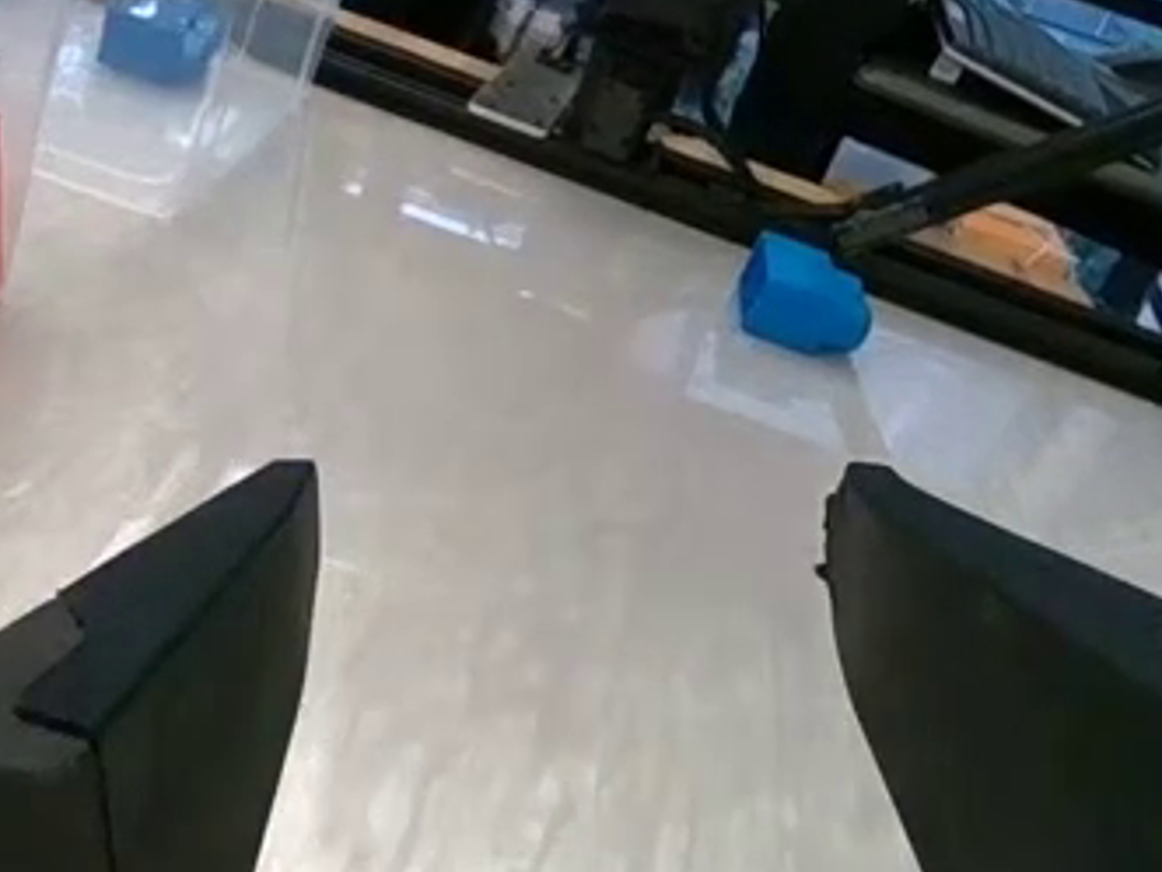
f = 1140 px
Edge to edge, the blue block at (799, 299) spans 62 mm.
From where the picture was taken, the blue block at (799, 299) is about 536 mm away.
